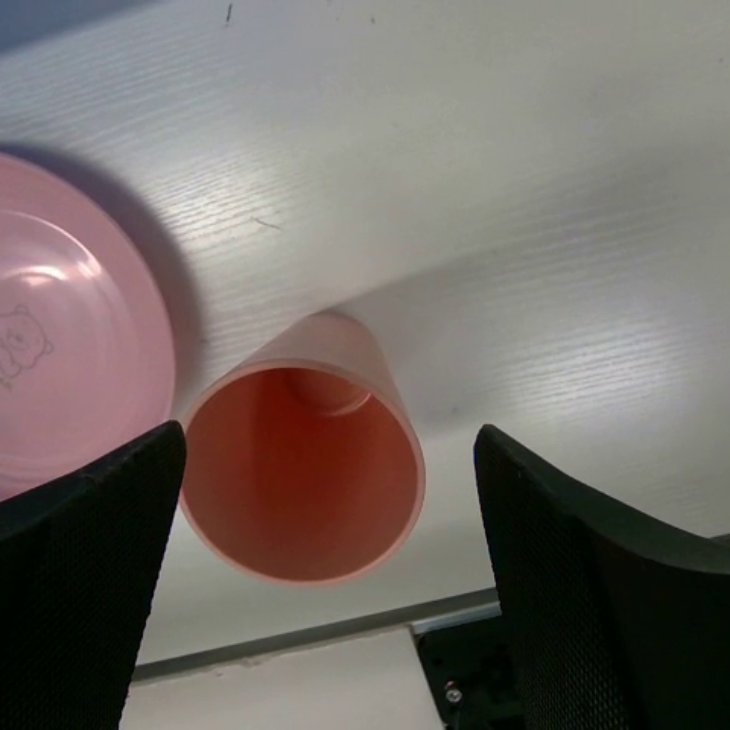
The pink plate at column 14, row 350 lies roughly 0.253 meters from the fingertips.
